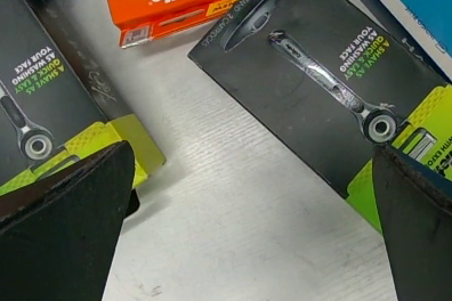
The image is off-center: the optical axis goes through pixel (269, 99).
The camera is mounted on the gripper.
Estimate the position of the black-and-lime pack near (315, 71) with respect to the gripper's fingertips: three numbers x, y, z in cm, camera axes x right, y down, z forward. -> (3.4, -3.5, 13.5)
